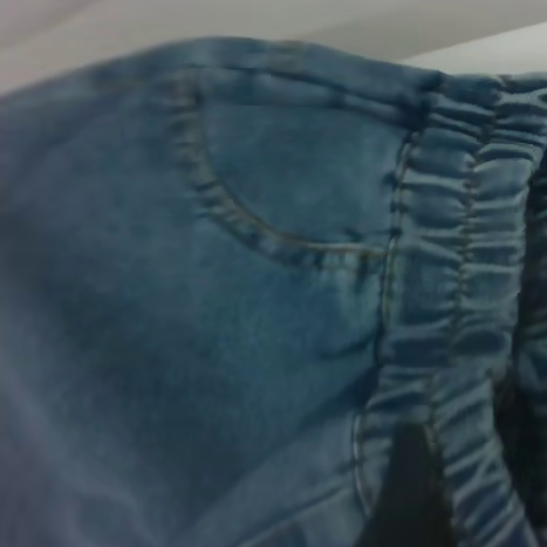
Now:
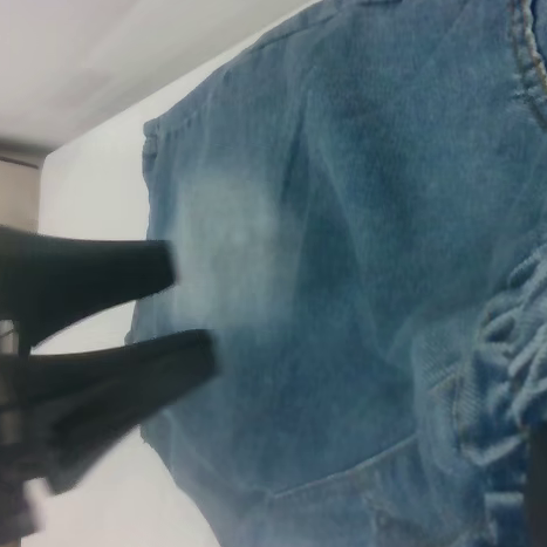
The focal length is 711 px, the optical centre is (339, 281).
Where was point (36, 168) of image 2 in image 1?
out of view
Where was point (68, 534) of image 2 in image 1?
out of view
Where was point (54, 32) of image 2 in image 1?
out of view
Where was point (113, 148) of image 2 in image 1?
out of view
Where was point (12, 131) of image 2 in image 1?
out of view
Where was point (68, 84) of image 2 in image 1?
out of view
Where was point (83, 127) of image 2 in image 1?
out of view
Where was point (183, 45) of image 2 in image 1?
out of view
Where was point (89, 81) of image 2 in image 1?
out of view
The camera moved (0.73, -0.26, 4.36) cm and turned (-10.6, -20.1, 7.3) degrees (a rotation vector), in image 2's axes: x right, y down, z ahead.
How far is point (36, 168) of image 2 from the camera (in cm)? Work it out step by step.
Match in image 1: out of view, so can't triangulate
Estimated depth ≈ 97.7 cm
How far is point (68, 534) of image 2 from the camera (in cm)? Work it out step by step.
Match in image 1: out of view, so can't triangulate
Estimated depth ≈ 69.4 cm
